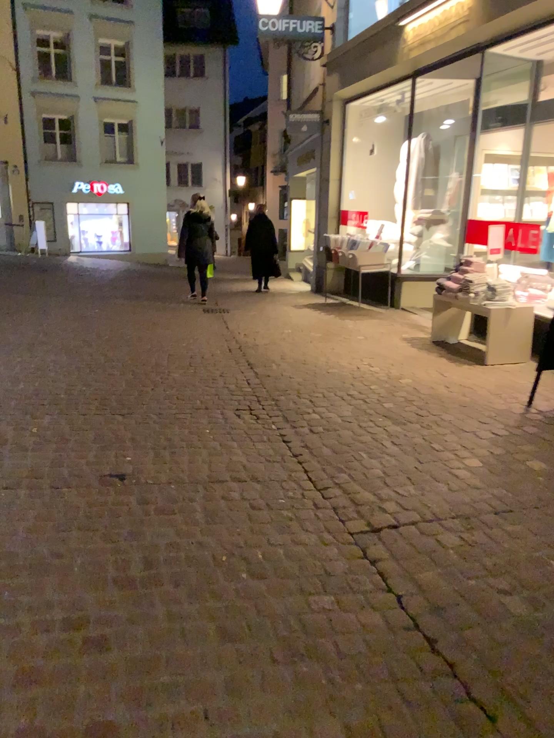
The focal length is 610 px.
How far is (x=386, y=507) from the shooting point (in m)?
2.81

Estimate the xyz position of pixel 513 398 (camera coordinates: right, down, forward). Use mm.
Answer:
(1671, 260, 4293)

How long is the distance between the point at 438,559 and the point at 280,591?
0.67 m

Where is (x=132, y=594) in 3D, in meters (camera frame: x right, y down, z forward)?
(-0.49, 0.79, 2.08)

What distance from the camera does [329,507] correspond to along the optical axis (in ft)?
9.22

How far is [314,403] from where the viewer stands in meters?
4.25

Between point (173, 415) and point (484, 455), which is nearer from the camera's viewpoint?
point (484, 455)

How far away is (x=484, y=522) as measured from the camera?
2.67 m

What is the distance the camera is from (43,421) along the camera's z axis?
3.63 metres

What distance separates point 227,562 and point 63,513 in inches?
30.8

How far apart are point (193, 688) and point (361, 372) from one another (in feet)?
11.4

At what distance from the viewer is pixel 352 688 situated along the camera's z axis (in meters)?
1.74

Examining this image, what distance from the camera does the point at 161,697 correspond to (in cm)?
166

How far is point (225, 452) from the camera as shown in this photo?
11.1 feet

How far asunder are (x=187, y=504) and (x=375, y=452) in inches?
46.4

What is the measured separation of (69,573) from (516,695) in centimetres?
150

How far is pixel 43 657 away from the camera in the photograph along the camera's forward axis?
1758 mm

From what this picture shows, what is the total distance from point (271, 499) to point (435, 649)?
43.9 inches

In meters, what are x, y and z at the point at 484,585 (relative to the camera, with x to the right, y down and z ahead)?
(0.77, 0.82, 2.24)
